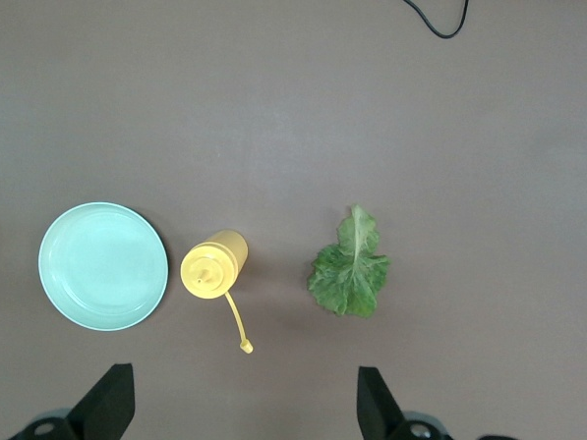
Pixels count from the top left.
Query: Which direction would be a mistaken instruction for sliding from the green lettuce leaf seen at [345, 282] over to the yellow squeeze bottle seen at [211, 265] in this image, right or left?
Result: right
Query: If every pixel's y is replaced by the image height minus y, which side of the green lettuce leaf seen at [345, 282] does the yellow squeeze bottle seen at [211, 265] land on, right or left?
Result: left
